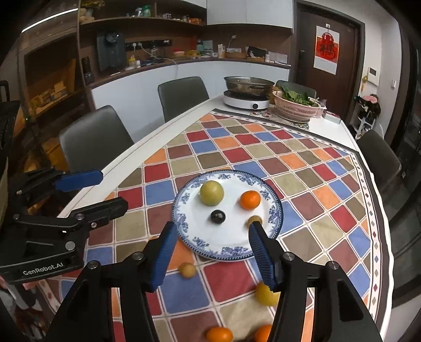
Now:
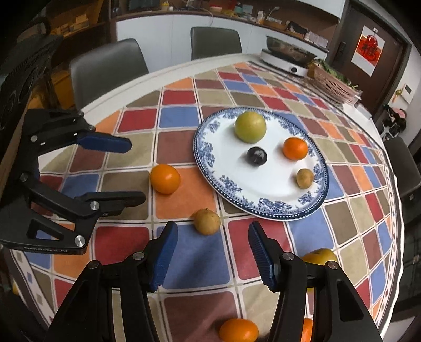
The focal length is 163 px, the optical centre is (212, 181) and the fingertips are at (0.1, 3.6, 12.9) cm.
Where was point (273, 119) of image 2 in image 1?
[233, 176]
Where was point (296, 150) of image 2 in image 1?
[250, 202]
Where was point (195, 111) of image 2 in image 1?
[170, 185]
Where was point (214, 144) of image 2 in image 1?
[187, 213]
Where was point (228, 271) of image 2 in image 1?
[207, 298]
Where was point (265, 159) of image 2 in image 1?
[224, 218]
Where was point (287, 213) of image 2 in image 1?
[244, 254]
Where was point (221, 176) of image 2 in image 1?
[193, 238]
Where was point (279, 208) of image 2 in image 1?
[237, 252]
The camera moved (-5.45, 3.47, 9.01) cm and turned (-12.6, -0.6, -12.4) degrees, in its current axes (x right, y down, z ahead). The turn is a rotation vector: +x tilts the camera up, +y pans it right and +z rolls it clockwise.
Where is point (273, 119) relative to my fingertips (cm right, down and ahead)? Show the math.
In image 1: (233, 176)
Lens distortion: too large to triangulate
Estimated depth ~ 28.0 cm
Right of the camera ~ 11.6 cm
Down from the camera ~ -11.8 cm
Offset = (right, down, depth) - fingertips = (11.6, -11.8, 28.0) - (0.1, 3.6, 12.9) = (11.5, -15.4, 15.1) cm
If I closed now, would that point be between the fingertips? no
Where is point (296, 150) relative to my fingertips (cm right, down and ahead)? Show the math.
In image 1: (250, 202)
Lens distortion: too large to triangulate
Estimated depth ~ 21.4 cm
Right of the camera ~ 12.4 cm
Down from the camera ~ -4.6 cm
Offset = (right, down, depth) - fingertips = (12.4, -4.6, 21.4) - (0.1, 3.6, 12.9) = (12.3, -8.2, 8.5) cm
If I closed now, would that point be between the fingertips? no
